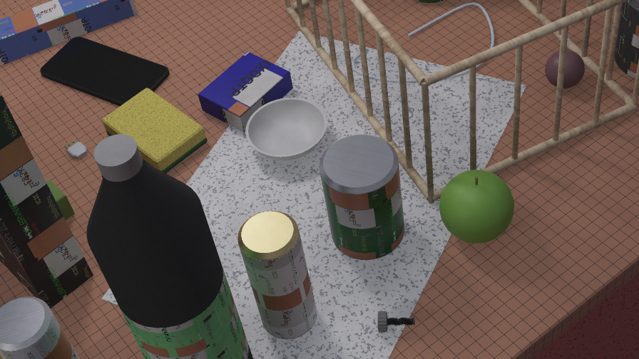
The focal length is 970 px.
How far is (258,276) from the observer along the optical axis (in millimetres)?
840

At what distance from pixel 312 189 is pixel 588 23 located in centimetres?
35.4

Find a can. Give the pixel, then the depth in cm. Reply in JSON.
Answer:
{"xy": [278, 273], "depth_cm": 83.3}

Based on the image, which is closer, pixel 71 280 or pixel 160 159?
pixel 71 280

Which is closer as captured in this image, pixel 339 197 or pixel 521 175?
pixel 339 197

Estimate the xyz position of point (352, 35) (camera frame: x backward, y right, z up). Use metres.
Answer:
(-1.191, 0.041, 0.176)

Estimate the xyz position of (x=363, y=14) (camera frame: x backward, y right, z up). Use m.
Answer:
(-0.947, 0.043, 0.161)

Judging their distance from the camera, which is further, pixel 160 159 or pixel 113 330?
pixel 160 159

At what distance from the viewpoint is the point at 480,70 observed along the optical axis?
3.685 feet

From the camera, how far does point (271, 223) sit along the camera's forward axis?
837 millimetres

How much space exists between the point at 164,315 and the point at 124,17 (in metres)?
0.625

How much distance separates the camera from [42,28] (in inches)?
48.19

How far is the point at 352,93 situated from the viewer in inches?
43.61

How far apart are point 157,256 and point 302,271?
0.632 feet

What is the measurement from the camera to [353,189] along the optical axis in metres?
0.884

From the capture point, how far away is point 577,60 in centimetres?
105.8

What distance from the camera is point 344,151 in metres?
0.914

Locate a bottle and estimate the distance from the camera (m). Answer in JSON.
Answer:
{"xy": [161, 260], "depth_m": 0.696}

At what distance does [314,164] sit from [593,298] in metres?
0.325

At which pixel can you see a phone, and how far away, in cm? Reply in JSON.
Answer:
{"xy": [103, 70], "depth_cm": 119.2}
